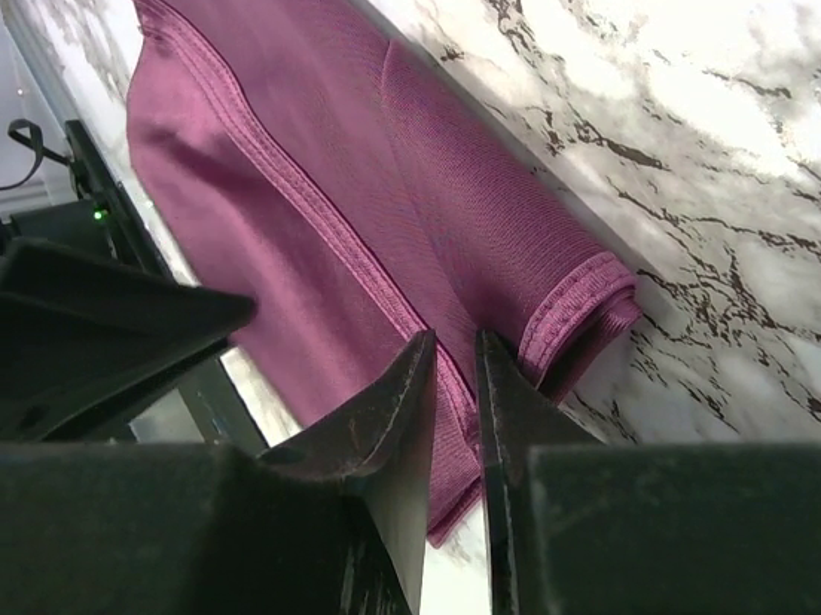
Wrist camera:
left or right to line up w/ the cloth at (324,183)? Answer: Left!
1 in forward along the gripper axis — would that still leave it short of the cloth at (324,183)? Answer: yep
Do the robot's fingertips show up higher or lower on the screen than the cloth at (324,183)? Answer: Lower
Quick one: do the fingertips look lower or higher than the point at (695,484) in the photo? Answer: Higher
